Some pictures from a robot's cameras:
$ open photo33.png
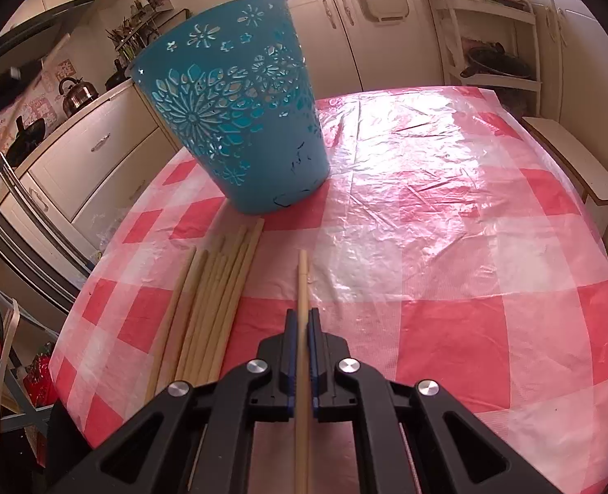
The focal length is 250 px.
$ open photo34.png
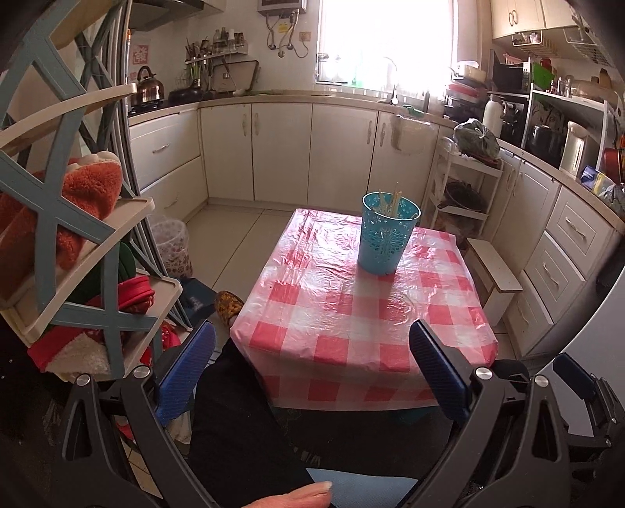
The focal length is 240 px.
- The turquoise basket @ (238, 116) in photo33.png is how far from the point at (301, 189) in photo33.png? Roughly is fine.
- 8 centimeters
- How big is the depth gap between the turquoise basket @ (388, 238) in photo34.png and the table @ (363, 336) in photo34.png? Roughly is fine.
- 7 centimeters
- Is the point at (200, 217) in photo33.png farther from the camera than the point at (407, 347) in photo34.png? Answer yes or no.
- no
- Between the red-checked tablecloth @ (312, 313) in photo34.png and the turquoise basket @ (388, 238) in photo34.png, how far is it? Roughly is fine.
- 21 centimeters
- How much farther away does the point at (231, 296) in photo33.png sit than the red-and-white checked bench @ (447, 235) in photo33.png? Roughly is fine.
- 2 centimeters
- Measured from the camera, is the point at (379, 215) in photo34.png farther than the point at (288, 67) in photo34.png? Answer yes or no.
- no
